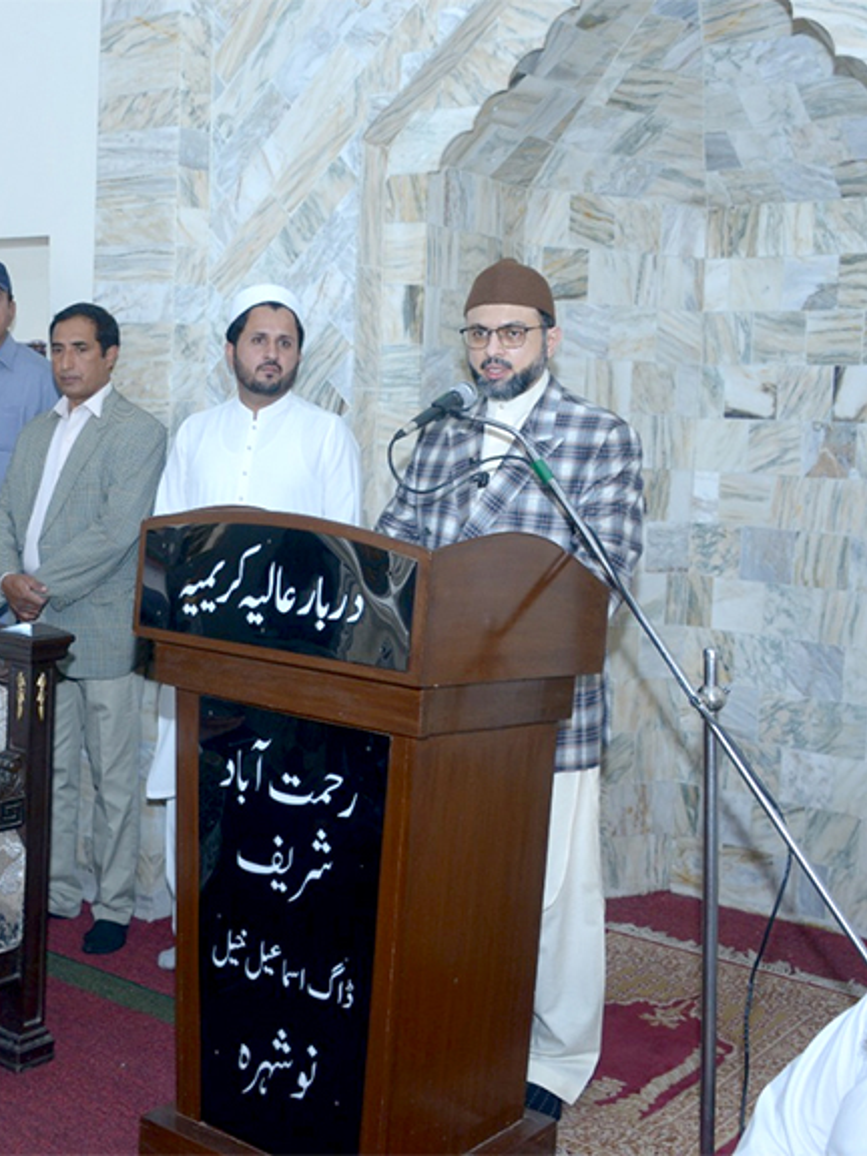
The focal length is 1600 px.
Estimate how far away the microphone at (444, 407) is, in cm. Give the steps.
Edges: (412, 428), (476, 388)
Real size parallel to the image plane ≈ 11.0 cm
Size in pixels = √((476 − 412)² + (428 − 388)²) = 75 px
Depth = focal length × real size ÷ size in pixels = 1600 × 11.0 ÷ 75 = 234.7 cm
